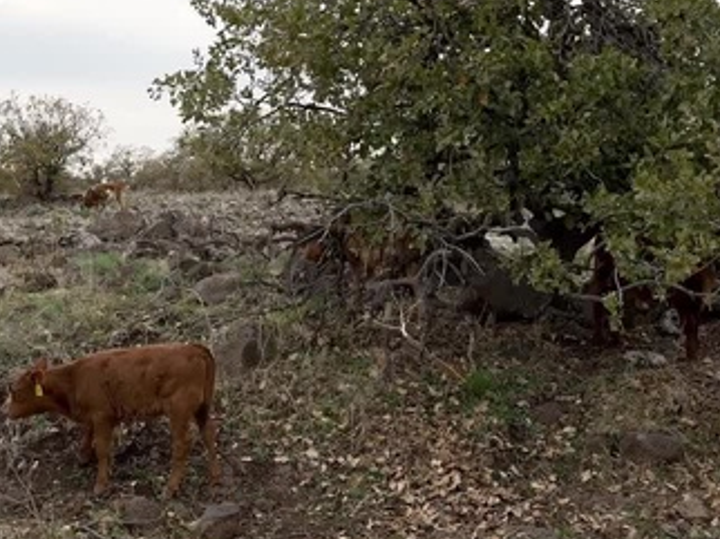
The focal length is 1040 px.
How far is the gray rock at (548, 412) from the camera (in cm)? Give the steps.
Opposite edges: (531, 411), (565, 411)
True size ≈ 27.2 cm
Apparent size = 565 - 531 = 34 px
Distance from the camera = focal length * true size / apparent size = 1040 * 27.2 / 34 = 832.0 cm
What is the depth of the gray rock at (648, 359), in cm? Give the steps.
Opposite edges: (622, 357), (668, 360)
True size ≈ 40.2 cm
Apparent size = sqrt((668 - 622)^2 + (360 - 357)^2) = 46 px
Distance from the camera = focal length * true size / apparent size = 1040 * 40.2 / 46 = 908.9 cm
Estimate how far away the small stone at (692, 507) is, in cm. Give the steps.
Opposite edges: (675, 507), (707, 507)
True size ≈ 22.1 cm
Apparent size = 707 - 675 = 32 px
Distance from the camera = focal length * true size / apparent size = 1040 * 22.1 / 32 = 718.2 cm
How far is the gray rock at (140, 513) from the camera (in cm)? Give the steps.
Opposite edges: (117, 511), (164, 511)
True size ≈ 30.4 cm
Apparent size = 164 - 117 = 47 px
Distance from the camera = focal length * true size / apparent size = 1040 * 30.4 / 47 = 672.7 cm
